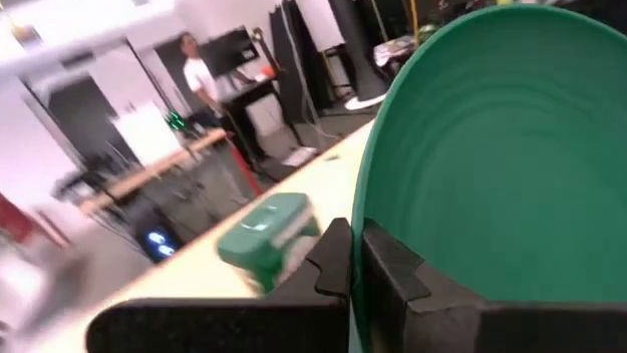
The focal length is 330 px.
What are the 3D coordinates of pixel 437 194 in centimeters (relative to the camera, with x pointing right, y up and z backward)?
(5.6, -0.8, -14.5)

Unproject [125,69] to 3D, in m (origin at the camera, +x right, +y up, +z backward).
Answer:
(-1.874, 1.066, -3.229)

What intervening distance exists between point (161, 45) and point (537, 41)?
153.60 inches

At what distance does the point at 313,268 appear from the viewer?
0.229ft

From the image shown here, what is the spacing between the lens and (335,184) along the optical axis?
3.362ft

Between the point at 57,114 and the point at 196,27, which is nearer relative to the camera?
the point at 57,114

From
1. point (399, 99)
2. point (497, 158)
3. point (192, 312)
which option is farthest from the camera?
point (497, 158)

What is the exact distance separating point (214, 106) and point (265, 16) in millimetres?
1475

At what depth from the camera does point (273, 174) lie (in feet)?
10.621

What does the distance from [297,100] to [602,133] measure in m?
3.840

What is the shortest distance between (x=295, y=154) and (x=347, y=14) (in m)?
1.772

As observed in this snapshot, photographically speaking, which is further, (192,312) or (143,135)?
(143,135)

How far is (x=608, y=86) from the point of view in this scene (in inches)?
6.31

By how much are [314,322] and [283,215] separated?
0.505 m

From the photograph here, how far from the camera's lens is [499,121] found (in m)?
0.155

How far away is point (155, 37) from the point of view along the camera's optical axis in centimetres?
341.4

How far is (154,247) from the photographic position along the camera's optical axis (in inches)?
99.58

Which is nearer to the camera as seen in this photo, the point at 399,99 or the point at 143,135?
the point at 399,99

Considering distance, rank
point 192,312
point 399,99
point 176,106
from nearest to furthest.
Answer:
point 192,312 < point 399,99 < point 176,106

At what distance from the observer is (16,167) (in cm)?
317.4

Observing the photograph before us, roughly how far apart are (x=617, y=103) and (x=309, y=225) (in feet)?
1.448

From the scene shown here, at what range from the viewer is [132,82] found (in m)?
3.267

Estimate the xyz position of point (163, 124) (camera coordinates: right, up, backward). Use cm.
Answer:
(-127.2, 43.6, -274.0)
